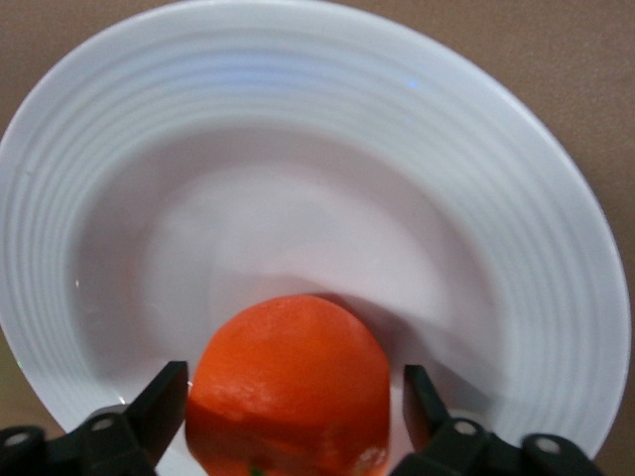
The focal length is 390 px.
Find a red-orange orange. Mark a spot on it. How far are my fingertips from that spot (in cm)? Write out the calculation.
Where the fingertips would meet: pixel (296, 387), depth ≈ 16.4 cm
Red-orange orange: pixel (289, 382), depth ≈ 11.7 cm
Forward = object depth - fingertip depth = 11.7 - 16.4 = -4.7 cm
Right of the fingertips ≈ 0.1 cm
Down from the fingertips ≈ -2.0 cm
Straight-line distance = √(forward² + right² + down²) = √((-4.7)² + 0.1² + (-2.0)²) = 5.1 cm
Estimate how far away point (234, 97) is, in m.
0.107
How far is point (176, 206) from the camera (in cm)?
13.9
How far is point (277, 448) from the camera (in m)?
0.112
